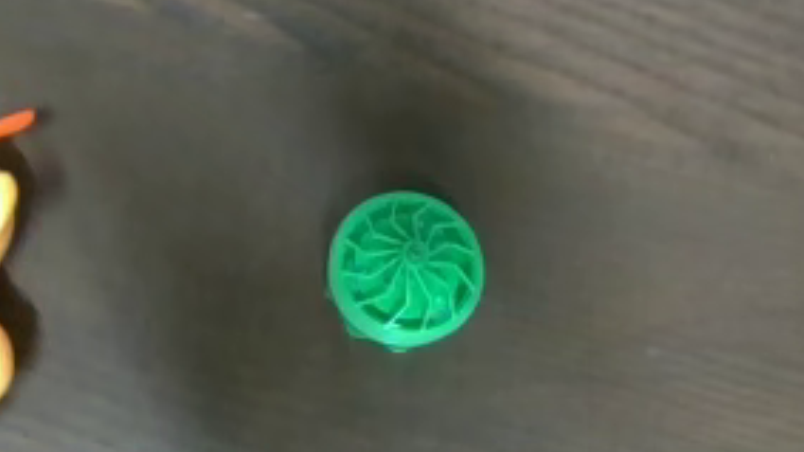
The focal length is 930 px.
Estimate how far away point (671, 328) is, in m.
0.33
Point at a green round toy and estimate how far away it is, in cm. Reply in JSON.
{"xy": [407, 265], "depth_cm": 30.0}
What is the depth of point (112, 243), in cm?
32.2
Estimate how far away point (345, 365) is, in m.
0.32
